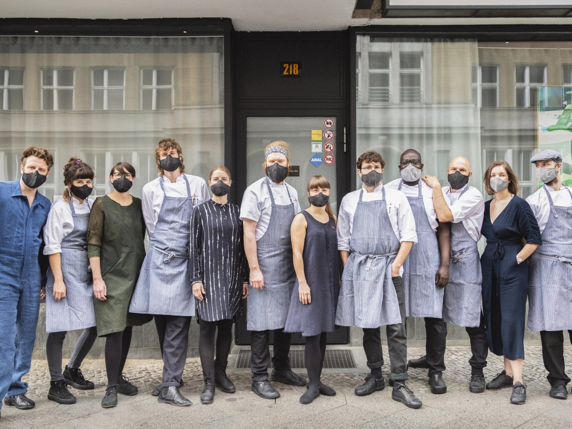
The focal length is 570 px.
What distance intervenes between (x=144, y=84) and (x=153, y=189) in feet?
7.10

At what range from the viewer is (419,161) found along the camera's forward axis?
478cm

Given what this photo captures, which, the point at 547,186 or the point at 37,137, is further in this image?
the point at 37,137

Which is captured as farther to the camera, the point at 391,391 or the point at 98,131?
the point at 98,131

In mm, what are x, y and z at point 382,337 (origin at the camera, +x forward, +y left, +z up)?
(6221, -1068, -1361)

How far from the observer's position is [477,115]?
20.9 ft

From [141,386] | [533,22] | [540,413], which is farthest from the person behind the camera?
[533,22]

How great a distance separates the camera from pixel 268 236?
460cm

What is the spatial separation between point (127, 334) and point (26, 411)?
35.5 inches

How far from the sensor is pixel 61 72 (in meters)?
6.37

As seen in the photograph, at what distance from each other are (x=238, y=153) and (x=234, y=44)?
1.23m

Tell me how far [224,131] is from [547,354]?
153 inches

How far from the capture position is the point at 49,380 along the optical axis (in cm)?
519

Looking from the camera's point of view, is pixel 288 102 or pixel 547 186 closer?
pixel 547 186

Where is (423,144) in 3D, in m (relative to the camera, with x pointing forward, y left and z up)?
(6.37, -1.56, 0.79)

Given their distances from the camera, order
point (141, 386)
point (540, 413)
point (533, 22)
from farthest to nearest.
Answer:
1. point (533, 22)
2. point (141, 386)
3. point (540, 413)

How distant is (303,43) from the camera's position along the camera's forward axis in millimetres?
6420

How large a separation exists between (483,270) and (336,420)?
5.81ft

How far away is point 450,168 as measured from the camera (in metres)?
4.84

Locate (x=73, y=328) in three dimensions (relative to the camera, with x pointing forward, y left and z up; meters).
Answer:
(4.51, 1.65, -0.89)

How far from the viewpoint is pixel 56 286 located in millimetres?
4455

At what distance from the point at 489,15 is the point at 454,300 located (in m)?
3.06

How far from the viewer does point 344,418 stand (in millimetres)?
4081
